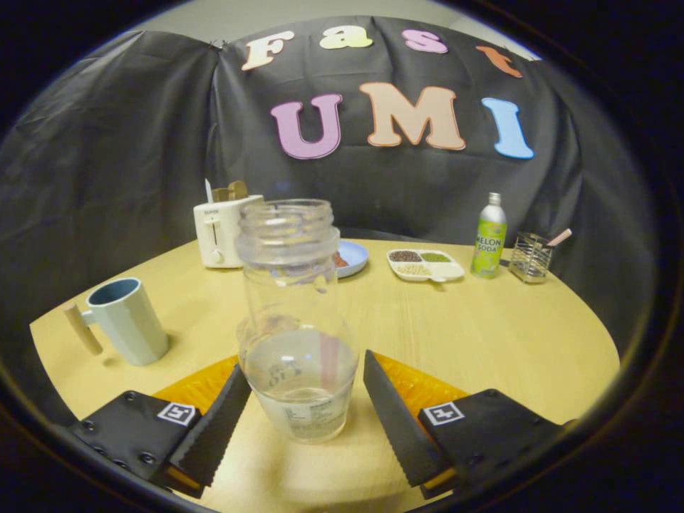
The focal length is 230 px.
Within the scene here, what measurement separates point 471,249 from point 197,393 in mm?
666

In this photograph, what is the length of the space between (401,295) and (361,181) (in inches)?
22.60

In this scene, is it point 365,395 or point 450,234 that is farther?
point 450,234

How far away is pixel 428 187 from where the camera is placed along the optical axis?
73.0 centimetres

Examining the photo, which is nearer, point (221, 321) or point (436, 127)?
point (221, 321)

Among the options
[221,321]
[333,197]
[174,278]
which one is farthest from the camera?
[333,197]

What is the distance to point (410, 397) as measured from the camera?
8.5 cm

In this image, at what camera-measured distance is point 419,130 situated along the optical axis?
0.665 metres

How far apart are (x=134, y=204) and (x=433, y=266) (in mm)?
936

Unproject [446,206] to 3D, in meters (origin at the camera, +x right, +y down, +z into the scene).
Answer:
(0.362, -0.196, 0.735)

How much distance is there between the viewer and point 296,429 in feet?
0.339

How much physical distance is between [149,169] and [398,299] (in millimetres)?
947

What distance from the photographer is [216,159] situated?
915 mm

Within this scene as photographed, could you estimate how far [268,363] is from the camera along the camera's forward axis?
90 millimetres

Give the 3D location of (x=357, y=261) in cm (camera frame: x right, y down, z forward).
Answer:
(3.1, 1.2, 47.5)

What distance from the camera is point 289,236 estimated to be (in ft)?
0.233

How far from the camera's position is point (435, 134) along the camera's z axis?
25.64 inches

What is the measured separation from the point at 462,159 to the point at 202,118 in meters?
1.146

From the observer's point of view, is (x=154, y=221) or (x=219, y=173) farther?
(x=219, y=173)

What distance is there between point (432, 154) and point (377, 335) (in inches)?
27.79

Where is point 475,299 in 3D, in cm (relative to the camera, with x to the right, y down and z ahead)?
(22.7, 7.9, 34.2)

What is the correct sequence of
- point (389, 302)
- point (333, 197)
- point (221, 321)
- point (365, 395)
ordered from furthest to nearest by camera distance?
point (333, 197), point (389, 302), point (221, 321), point (365, 395)

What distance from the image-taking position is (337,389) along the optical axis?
9.6cm
